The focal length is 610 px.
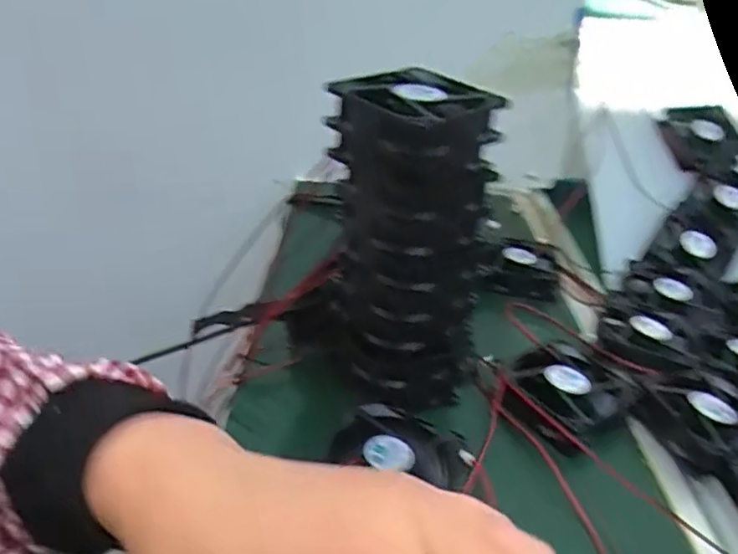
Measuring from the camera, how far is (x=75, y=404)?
24.0 cm

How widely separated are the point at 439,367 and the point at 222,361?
161 millimetres

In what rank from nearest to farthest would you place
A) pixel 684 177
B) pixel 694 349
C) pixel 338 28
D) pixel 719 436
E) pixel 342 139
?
pixel 338 28 → pixel 342 139 → pixel 719 436 → pixel 694 349 → pixel 684 177

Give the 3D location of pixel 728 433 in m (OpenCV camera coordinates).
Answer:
(0.252, 0.110, 0.430)

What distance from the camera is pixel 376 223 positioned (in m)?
0.385

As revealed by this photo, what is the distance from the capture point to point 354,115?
346mm

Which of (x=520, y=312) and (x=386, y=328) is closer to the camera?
(x=386, y=328)

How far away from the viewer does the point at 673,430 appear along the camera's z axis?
44.9 cm

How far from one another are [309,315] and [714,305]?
40.3 centimetres

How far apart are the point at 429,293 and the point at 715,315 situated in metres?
0.339

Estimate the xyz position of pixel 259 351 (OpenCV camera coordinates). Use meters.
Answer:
(-0.085, 0.057, 0.476)

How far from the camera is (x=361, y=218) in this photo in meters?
0.407

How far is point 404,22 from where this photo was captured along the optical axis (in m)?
0.430

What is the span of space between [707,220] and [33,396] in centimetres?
64.9

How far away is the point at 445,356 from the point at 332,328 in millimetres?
87

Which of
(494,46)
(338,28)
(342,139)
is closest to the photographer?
(338,28)

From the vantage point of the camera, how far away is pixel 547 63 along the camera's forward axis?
709 mm

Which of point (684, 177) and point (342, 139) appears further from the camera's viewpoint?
point (684, 177)

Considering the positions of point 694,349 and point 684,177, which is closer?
point 694,349

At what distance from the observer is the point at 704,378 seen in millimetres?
476

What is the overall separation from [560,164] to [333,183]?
49.0 cm

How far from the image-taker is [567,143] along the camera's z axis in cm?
78.9

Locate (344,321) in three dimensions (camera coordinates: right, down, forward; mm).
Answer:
(-18, 33, 450)
